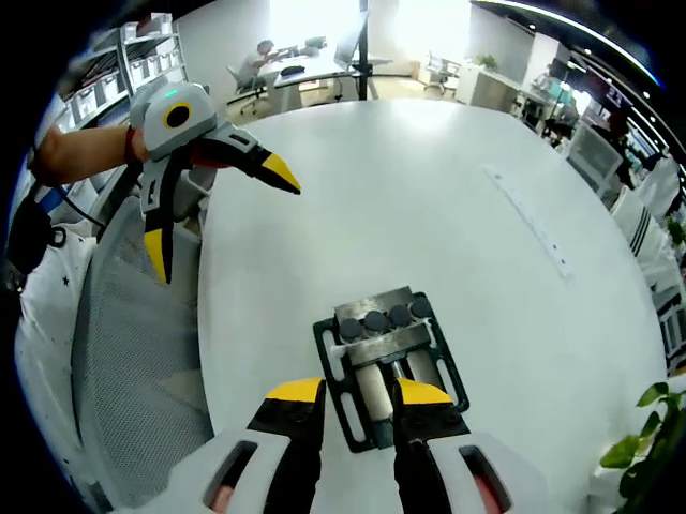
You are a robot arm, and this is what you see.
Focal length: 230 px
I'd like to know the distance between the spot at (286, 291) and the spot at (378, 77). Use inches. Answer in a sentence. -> distance from the spot at (286, 291) to the spot at (378, 77) is roughly 195.0 in
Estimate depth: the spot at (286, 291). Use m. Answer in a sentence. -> Seen from the camera, the spot at (286, 291) lies at a depth of 0.272 m.
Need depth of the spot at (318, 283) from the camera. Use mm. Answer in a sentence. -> The camera is separated from the spot at (318, 283) by 278 mm.
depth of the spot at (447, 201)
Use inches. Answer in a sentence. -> The depth of the spot at (447, 201) is 13.8 in.
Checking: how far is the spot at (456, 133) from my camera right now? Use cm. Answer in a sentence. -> The spot at (456, 133) has a depth from the camera of 49.4 cm.
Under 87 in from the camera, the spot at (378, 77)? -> Nope.
